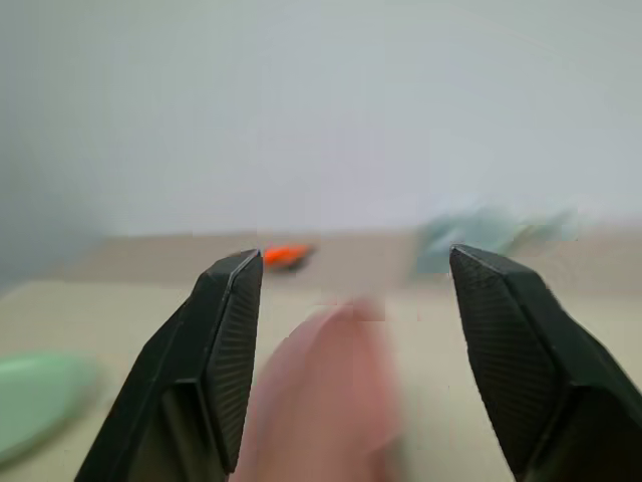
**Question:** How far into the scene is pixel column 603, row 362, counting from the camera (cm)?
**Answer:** Its depth is about 6.0 cm.

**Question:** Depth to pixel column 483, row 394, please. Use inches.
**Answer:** It's 3.2 in away.

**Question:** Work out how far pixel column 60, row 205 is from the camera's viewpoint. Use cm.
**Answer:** About 89.3 cm from the camera.

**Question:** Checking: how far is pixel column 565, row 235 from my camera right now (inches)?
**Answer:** Roughly 20.6 in.

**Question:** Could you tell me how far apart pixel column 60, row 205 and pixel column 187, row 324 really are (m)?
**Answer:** My estimate is 1.002 m.

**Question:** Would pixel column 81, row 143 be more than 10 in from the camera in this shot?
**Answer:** Yes

